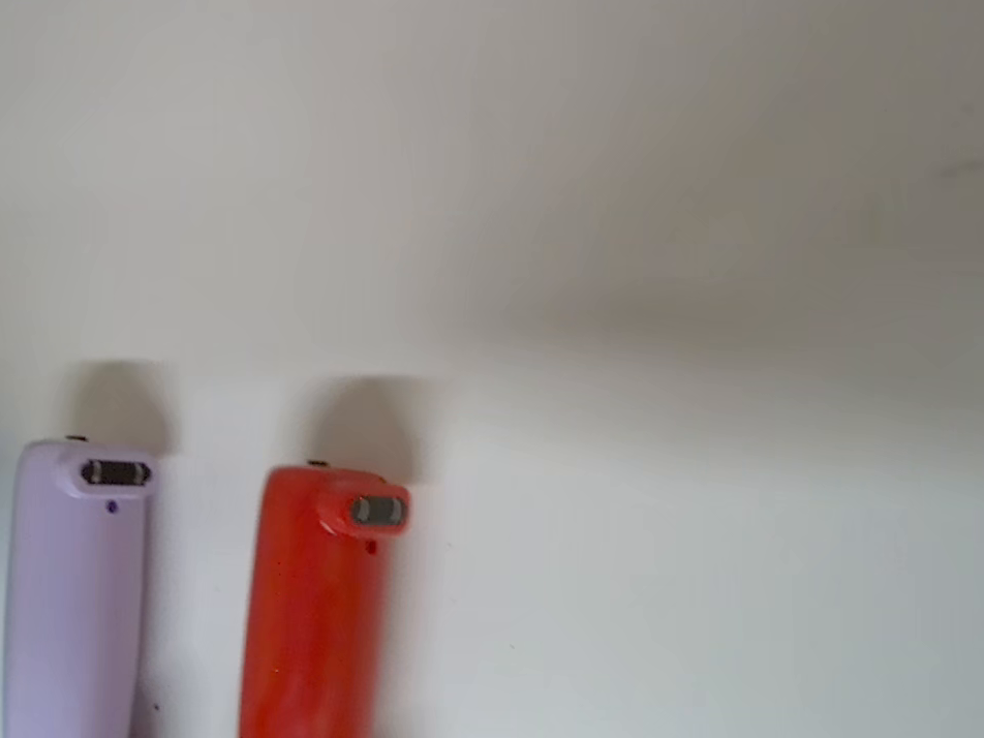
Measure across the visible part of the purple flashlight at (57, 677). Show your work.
Actual size ≈ 3.7 cm
Edges: (3, 671), (136, 686)
Size in the image = sqrt((136 - 3)^2 + (686 - 671)^2) = 134 px
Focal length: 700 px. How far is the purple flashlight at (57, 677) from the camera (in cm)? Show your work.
Distance from the camera = focal length * actual size / size in the image = 700 * 3.7 / 134 = 19.3 cm
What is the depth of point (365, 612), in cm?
18.1
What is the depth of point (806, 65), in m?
0.18
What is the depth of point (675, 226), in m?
0.18
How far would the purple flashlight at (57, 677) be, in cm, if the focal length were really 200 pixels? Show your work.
Distance from the camera = focal length * actual size / size in the image = 200 * 3.7 / 134 = 5.5 cm
